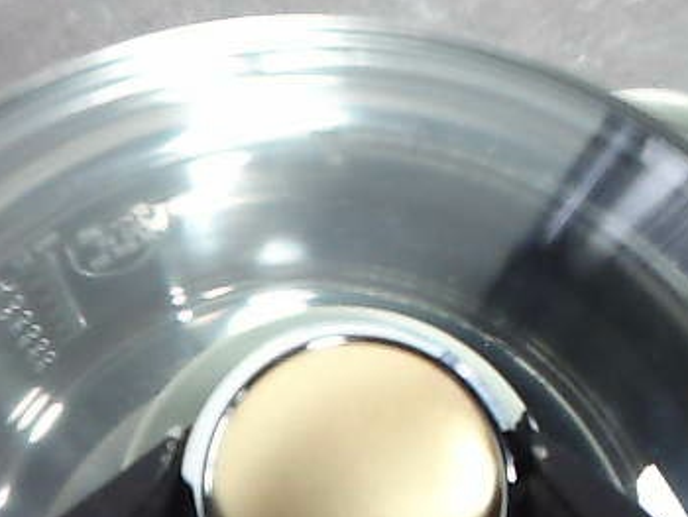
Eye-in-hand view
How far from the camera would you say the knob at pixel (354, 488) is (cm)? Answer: Its depth is about 10.5cm.
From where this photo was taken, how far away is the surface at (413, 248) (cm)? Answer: Roughly 22.5cm.
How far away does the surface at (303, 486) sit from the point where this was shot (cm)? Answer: 10.5cm.
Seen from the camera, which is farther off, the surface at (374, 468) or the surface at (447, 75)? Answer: The surface at (447, 75) is the farther one.
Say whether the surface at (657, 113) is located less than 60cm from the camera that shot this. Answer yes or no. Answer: Yes.
